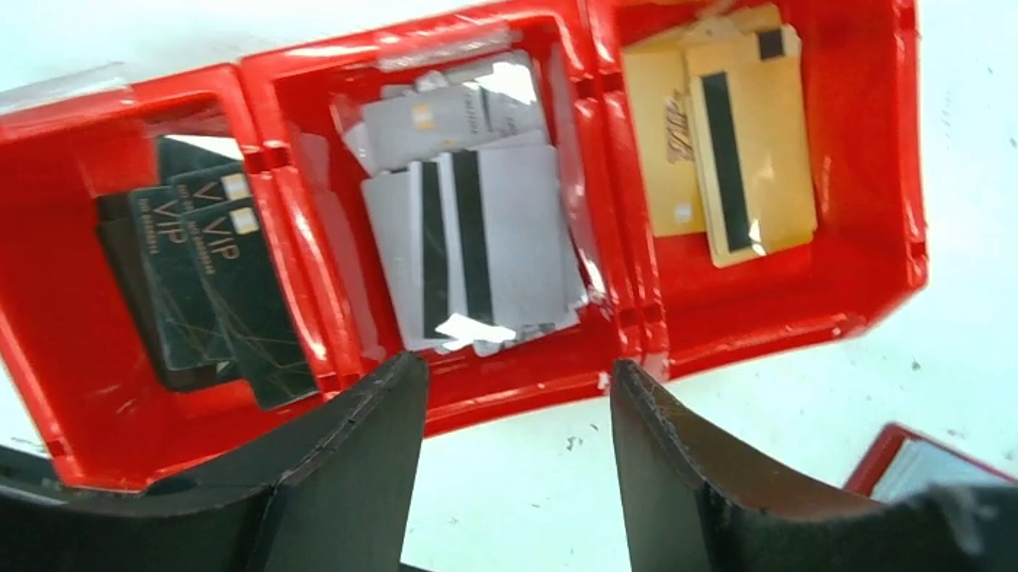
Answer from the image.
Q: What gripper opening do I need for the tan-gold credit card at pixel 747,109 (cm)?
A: 5.6 cm
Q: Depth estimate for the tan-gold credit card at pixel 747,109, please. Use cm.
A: 29.5 cm
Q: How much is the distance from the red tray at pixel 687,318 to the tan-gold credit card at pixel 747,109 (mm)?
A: 105 mm
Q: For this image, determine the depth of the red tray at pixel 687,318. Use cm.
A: 32.2 cm
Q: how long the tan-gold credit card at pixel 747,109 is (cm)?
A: 10.3 cm
